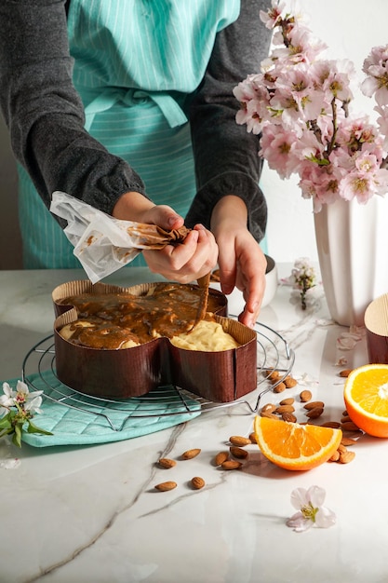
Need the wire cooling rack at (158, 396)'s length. 271 mm
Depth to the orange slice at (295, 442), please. 1040 mm
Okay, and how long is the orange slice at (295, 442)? 76 mm
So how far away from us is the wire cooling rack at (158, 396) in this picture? 1166 mm
